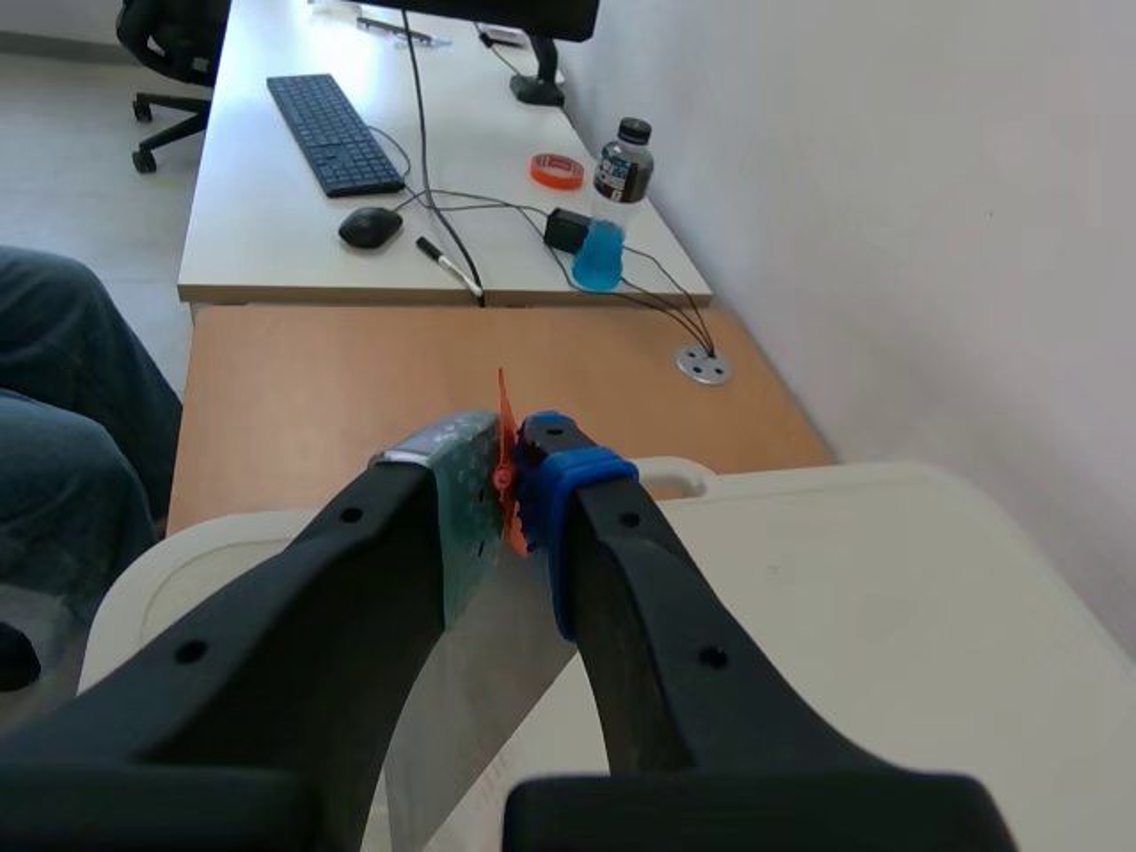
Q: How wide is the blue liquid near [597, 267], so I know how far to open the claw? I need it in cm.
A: 5.7
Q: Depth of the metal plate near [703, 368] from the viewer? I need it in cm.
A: 88.6
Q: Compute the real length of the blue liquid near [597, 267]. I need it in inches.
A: 3.5
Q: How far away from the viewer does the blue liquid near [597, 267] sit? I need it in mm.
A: 937
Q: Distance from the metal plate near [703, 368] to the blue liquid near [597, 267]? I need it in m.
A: 0.200
